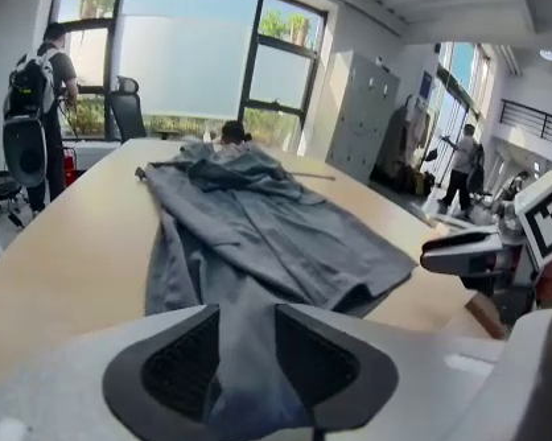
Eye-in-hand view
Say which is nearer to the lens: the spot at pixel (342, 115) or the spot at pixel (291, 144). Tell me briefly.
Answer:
The spot at pixel (342, 115), I think.
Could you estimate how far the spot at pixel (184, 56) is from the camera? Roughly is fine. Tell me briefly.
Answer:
The camera is 1.7 m from the spot at pixel (184, 56).
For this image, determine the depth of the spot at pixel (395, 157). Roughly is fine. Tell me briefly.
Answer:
2.8 m, roughly.
